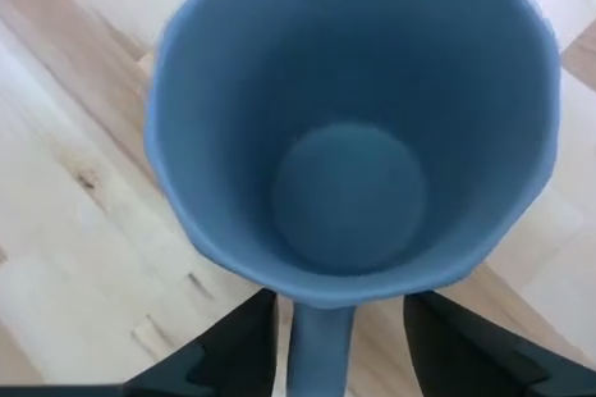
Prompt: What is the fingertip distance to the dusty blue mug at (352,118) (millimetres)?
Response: roughly 69 millimeters

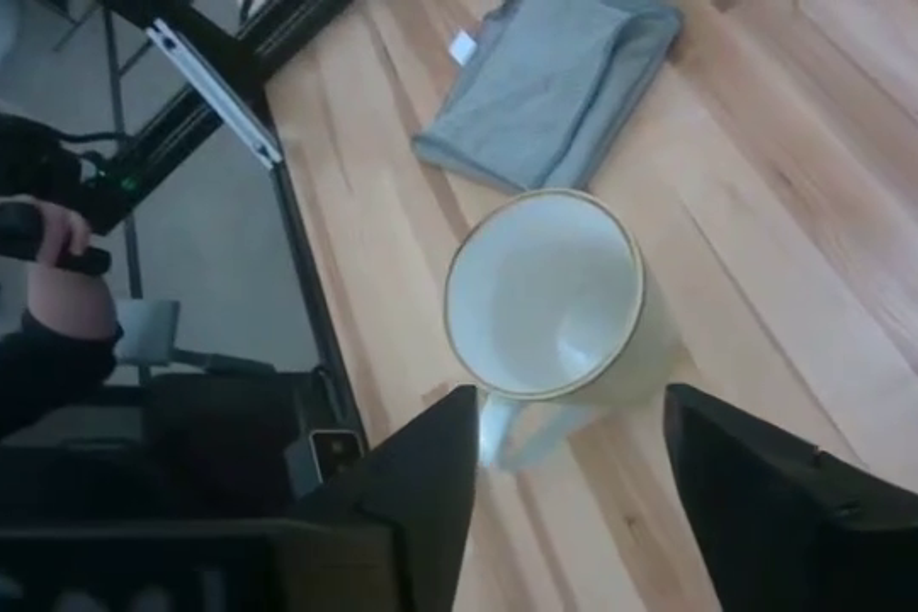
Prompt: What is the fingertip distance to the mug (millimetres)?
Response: roughly 240 millimeters

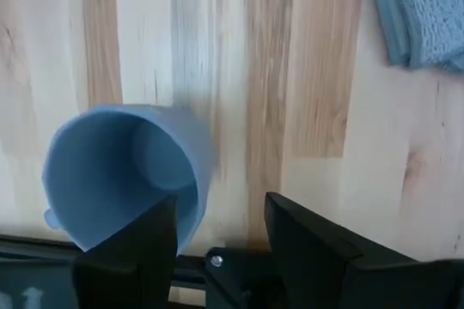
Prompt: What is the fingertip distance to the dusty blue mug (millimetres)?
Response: roughly 146 millimeters

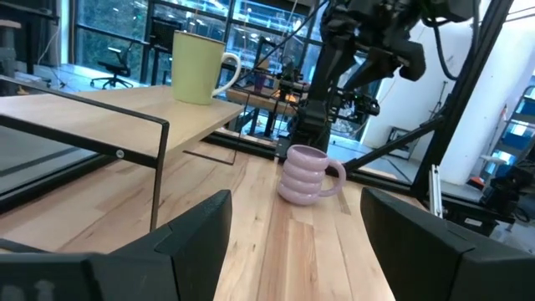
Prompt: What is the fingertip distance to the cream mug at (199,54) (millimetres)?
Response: roughly 432 millimeters

